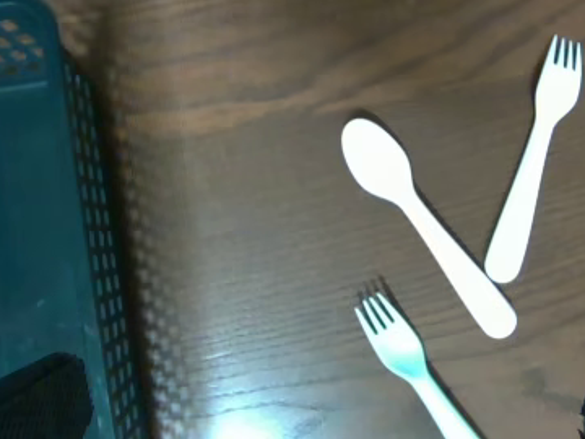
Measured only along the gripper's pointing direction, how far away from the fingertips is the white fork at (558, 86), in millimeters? approx. 256 mm
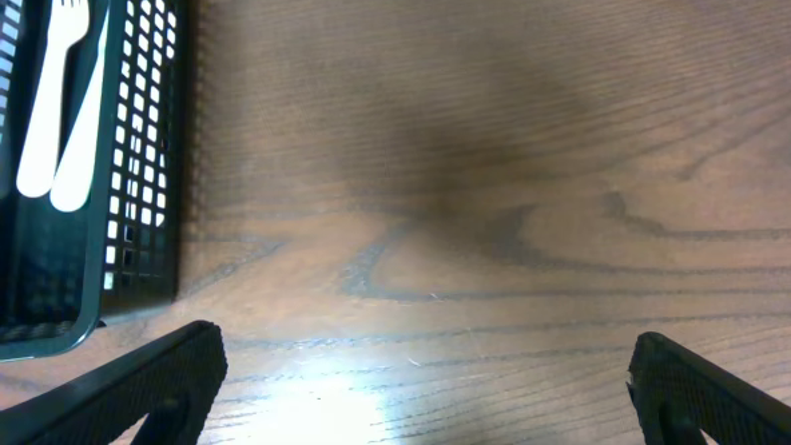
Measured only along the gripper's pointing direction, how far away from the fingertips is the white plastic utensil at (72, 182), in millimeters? approx. 185 mm
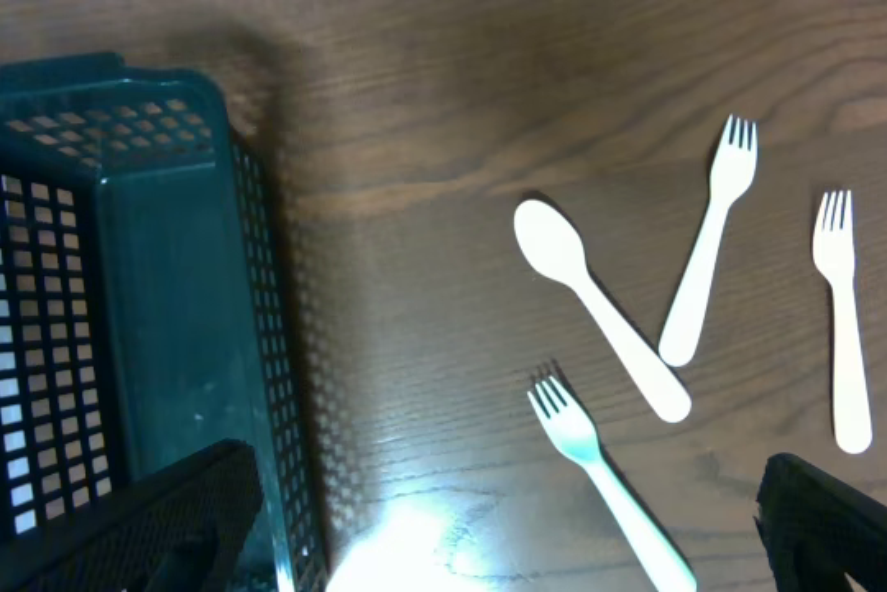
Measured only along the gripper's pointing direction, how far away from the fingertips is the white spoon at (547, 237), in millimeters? approx. 230 mm
